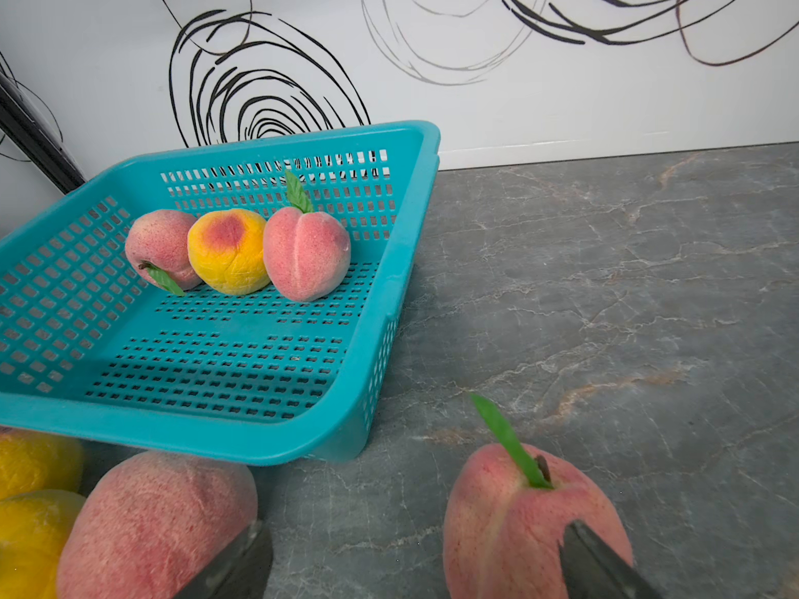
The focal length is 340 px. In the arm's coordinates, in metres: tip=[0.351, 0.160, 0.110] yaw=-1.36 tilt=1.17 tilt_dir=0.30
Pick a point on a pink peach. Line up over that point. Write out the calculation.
Pink peach: at (306, 240)
Spot straight below the gripper: (450, 538)
Offset right in the picture ≈ -0.104 m
Offset up in the picture ≈ 0.190 m
Picture right, in the arm's axes = (cos(yaw), sin(yaw)) = (cos(-1.36), sin(-1.36)) = (0.209, -0.978)
Picture up, in the arm's axes = (-sin(yaw), cos(yaw)) = (0.978, 0.209)
Move = offset right * picture right + offset up * picture up = -0.104 * (0.209, -0.978) + 0.190 * (0.978, 0.209) = (0.164, 0.141) m
New position = tip + move = (0.351, 0.160) + (0.164, 0.141) = (0.515, 0.301) m
Length of the move = sqrt(0.164^2 + 0.141^2) = 0.216 m
Lined up before the move (within 0.02 m)? 0.216 >= 0.02, so no
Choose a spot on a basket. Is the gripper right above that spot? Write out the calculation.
Basket: at (70, 351)
Spot straight below the gripper: (450, 538)
Offset right in the picture ≈ -0.333 m
Offset up in the picture ≈ 0.143 m
Picture right, in the arm's axes = (cos(yaw), sin(yaw)) = (cos(-1.36), sin(-1.36)) = (0.209, -0.978)
Picture up, in the arm's axes = (-sin(yaw), cos(yaw)) = (0.978, 0.209)
Move = offset right * picture right + offset up * picture up = -0.333 * (0.209, -0.978) + 0.143 * (0.978, 0.209) = (0.070, 0.356) m
New position = tip + move = (0.351, 0.160) + (0.070, 0.356) = (0.421, 0.516) m
Length of the move = sqrt(0.070^2 + 0.356^2) = 0.363 m
Lined up (within 0.02 m)? 0.363 >= 0.02, so no
